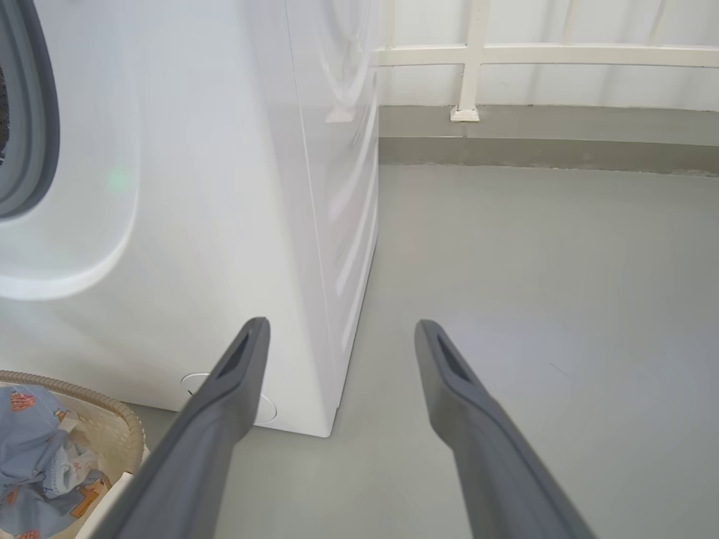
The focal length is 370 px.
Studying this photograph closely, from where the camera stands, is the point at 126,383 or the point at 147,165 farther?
the point at 126,383

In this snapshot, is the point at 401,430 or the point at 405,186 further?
the point at 405,186

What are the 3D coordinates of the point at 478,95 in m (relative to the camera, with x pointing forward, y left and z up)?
(0.998, -0.321, 0.466)

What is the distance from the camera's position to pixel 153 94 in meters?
0.167

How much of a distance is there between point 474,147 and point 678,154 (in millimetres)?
441

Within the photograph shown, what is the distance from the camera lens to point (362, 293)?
54.6 centimetres

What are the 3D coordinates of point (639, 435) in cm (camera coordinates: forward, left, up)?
(41.5, -31.1, -18.4)

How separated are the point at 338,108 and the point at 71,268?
0.262 meters

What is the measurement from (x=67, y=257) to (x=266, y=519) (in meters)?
0.312

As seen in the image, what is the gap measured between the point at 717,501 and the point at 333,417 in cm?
38.8

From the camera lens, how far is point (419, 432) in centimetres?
42.2

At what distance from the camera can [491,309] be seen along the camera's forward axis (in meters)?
0.567

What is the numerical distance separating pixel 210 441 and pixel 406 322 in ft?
1.626

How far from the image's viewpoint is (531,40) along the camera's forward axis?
2.793ft

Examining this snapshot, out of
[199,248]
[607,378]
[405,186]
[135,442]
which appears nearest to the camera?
[199,248]

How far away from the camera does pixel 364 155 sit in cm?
44.5

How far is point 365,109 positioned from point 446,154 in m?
0.533

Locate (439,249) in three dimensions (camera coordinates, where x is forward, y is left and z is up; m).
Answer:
(0.678, -0.146, 0.034)

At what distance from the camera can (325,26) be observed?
23.9 cm

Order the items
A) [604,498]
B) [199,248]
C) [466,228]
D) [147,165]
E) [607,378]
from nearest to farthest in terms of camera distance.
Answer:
[147,165]
[199,248]
[604,498]
[607,378]
[466,228]

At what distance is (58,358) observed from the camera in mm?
373

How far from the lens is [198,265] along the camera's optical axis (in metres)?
0.241

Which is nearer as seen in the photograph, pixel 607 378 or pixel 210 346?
pixel 210 346
